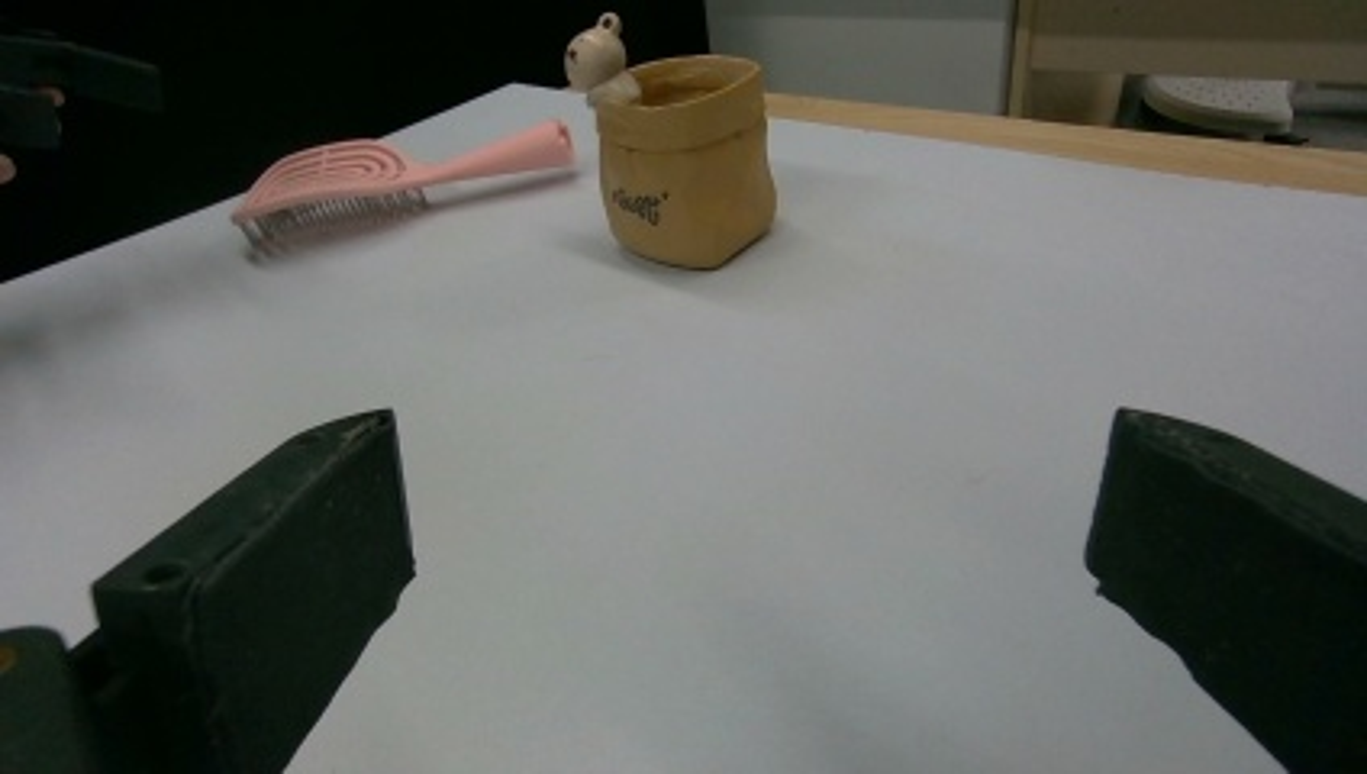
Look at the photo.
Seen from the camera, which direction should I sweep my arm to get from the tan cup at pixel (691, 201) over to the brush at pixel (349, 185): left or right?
left
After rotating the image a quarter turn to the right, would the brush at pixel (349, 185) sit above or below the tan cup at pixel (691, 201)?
above
